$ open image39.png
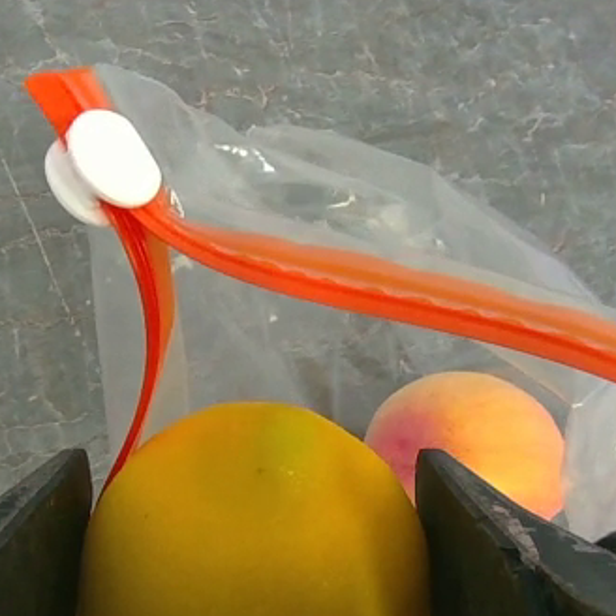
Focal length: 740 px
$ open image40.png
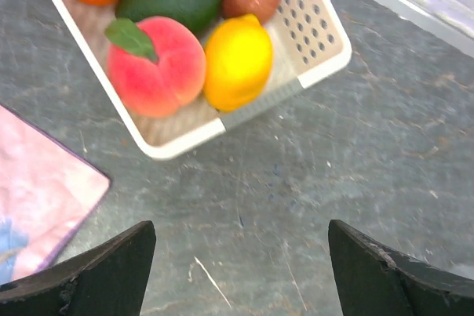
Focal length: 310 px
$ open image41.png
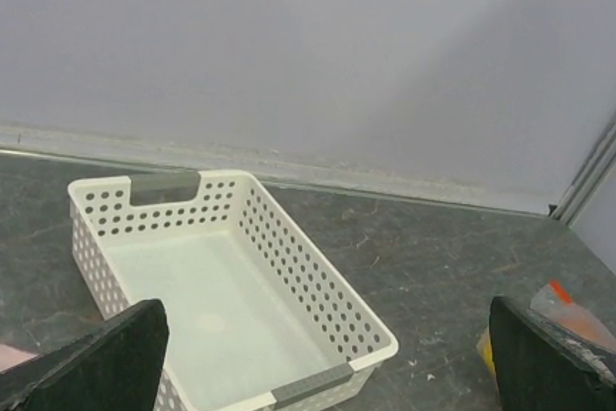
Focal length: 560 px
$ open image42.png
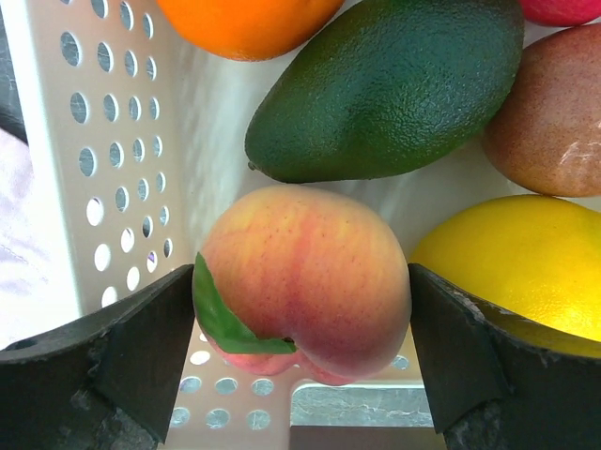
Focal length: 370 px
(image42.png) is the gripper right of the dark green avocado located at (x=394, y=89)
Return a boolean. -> False
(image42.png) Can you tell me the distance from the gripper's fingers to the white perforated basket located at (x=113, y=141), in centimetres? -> 8.2
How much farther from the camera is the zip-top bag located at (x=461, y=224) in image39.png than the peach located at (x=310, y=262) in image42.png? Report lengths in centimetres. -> 27.2
